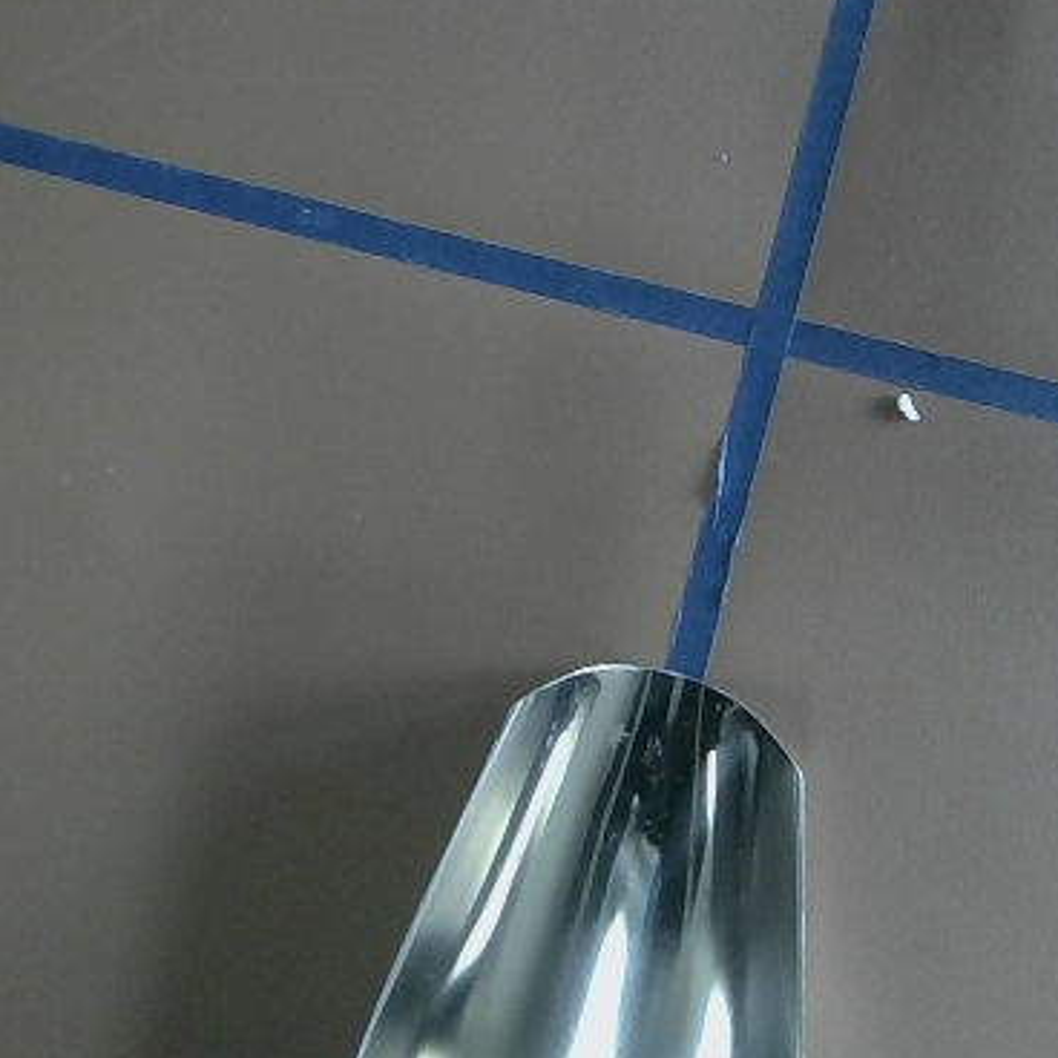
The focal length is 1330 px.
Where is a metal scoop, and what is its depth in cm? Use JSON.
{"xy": [593, 978], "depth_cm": 30.2}
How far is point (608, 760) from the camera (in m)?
0.314
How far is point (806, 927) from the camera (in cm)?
32.2
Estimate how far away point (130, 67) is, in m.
0.343
